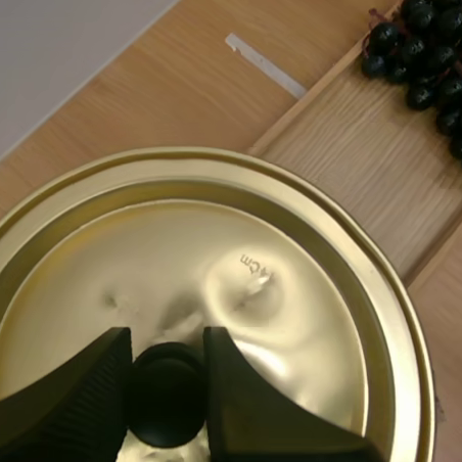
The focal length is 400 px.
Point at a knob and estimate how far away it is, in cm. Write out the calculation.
Location: (167, 399)
Edge pixels: (165, 343), (165, 448)
Size in pixels = 448 - 343 = 105 px
True size: about 2.9 cm
Distance from the camera = focal length * true size / size in pixels = 400 * 2.9 / 105 = 11.0 cm
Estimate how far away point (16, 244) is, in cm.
14.0
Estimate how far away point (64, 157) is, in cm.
32.3
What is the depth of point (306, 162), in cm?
31.4
